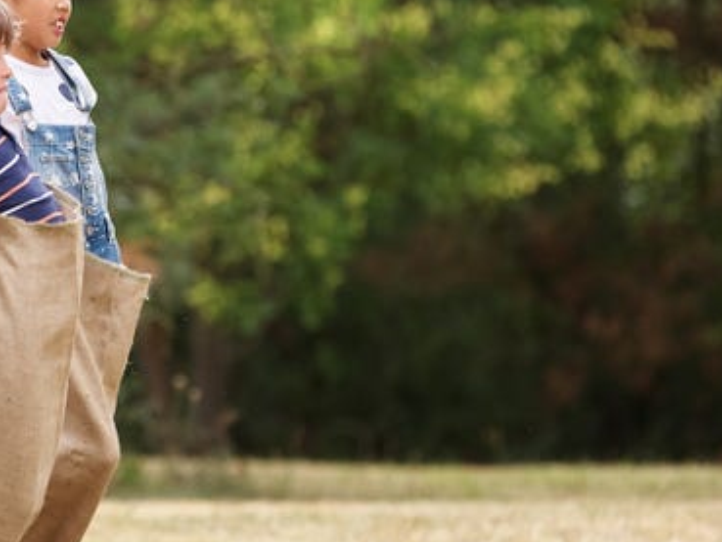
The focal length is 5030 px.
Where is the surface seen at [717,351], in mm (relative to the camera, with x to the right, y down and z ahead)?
(3513, 792, 49730)

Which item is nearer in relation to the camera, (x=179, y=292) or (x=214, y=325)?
(x=179, y=292)

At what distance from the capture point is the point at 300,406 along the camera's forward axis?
171 feet

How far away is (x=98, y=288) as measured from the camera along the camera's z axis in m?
11.8

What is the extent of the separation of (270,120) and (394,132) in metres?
4.03

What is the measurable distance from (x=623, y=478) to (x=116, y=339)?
21307 millimetres

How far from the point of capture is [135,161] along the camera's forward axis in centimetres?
3031

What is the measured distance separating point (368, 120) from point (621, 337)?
3.32 meters

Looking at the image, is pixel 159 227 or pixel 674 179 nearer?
pixel 159 227

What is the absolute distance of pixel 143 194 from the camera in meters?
30.6

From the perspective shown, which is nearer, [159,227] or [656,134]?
[159,227]

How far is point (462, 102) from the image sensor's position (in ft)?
150

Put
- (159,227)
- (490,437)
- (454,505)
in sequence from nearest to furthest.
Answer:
(454,505) → (159,227) → (490,437)

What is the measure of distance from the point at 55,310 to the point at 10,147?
0.44m

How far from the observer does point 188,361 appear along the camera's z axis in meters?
52.6

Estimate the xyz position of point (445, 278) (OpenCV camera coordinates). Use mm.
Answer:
(826, 77, 49464)

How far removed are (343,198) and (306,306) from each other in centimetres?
142

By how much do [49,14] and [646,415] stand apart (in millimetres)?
39828

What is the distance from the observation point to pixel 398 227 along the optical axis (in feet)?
164

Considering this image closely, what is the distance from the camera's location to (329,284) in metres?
46.4

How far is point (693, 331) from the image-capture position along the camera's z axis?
49164 mm

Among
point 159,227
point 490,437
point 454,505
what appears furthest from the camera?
point 490,437

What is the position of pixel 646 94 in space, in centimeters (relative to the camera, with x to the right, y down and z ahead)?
(282, -174, 4983)
